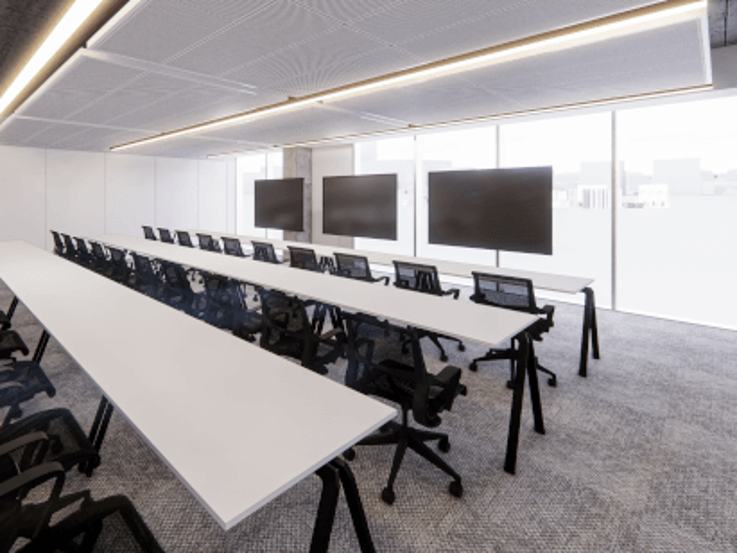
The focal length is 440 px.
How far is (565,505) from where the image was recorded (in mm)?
2402

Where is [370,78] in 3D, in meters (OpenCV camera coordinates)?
(-0.03, -1.95, 4.31)

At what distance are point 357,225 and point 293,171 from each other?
10.9 feet

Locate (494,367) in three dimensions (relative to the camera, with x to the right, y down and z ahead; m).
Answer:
(1.07, 0.81, 4.29)

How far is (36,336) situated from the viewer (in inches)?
168

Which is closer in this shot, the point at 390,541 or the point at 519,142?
the point at 390,541

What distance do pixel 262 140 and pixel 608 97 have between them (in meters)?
5.63

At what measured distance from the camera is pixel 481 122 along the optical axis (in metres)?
6.82

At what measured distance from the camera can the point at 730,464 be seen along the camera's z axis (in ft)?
9.59

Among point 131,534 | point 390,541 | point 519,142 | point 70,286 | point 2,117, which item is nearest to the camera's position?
point 131,534

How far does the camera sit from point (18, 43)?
12.2 feet

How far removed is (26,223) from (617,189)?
1047cm

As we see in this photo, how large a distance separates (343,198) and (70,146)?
5.86 meters

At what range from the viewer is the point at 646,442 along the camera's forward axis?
10.2ft

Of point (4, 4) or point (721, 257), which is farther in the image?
point (721, 257)

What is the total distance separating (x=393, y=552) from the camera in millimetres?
1963

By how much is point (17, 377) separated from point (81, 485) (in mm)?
665

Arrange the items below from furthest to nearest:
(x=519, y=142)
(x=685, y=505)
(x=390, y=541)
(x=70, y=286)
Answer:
(x=519, y=142)
(x=70, y=286)
(x=685, y=505)
(x=390, y=541)

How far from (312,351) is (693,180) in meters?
5.66

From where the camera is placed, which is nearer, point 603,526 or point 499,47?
point 603,526

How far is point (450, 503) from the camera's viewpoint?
2.33 m

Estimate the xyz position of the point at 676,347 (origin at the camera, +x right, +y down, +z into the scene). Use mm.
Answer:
(3054, 701, 5140)

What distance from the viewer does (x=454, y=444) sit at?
2877 millimetres
